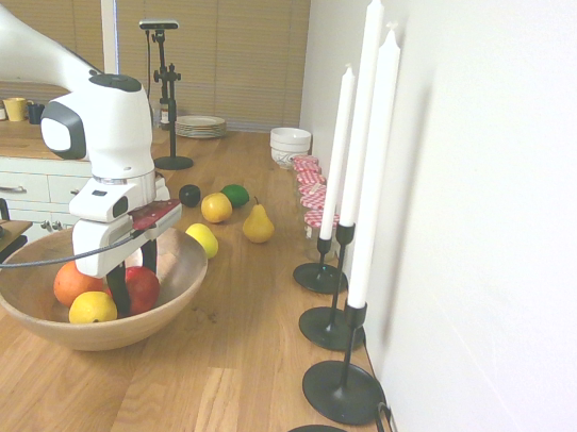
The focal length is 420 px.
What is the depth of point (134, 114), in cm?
54.3
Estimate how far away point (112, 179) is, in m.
0.559
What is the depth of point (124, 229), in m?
0.592
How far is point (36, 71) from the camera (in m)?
0.700
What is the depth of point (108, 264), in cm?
56.4
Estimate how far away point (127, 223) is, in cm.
59.8
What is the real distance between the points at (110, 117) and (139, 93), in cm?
5.2
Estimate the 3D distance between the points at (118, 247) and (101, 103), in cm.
19.9
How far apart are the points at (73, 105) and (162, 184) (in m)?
0.184
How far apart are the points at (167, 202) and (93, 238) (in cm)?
17.7
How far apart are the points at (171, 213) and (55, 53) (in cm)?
33.0
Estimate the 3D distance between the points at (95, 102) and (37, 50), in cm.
23.5
